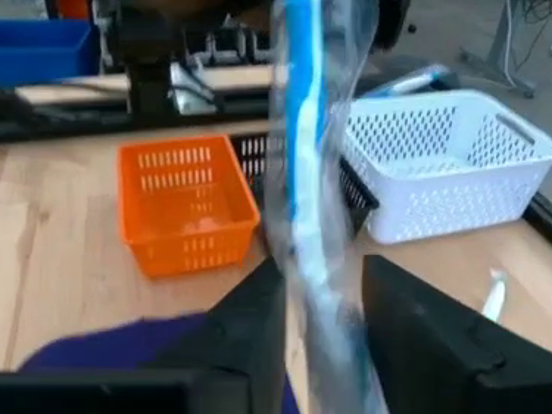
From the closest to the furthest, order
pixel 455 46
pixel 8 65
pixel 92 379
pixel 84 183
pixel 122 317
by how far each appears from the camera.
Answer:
pixel 92 379
pixel 122 317
pixel 84 183
pixel 8 65
pixel 455 46

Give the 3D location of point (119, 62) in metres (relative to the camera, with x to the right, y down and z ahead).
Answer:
(-0.187, -0.173, 0.563)

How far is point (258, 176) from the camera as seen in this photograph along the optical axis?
0.533m

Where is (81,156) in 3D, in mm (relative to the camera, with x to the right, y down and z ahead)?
(-230, -59, 559)

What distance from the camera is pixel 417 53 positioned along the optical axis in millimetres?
3270

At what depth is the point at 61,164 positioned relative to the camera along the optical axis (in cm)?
54.4

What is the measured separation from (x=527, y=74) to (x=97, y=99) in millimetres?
3184

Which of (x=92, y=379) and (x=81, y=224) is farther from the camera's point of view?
(x=81, y=224)

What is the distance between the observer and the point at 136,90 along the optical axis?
0.585 meters

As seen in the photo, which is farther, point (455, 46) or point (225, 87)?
point (455, 46)

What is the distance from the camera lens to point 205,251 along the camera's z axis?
1.318 feet

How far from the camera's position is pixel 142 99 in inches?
23.26

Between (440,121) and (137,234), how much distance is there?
1.194 ft

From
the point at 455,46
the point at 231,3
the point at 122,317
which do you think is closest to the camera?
the point at 231,3

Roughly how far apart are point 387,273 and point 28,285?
1.277ft

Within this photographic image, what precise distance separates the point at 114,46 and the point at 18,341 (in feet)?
1.096

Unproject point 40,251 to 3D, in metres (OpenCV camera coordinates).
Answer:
(-0.215, 0.040, 0.434)

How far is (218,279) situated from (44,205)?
0.688 feet

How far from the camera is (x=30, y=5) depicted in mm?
2524

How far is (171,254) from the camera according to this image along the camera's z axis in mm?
393

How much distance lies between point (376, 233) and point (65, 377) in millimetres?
431

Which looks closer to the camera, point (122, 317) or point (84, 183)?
point (122, 317)

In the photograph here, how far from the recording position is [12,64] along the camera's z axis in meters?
1.902
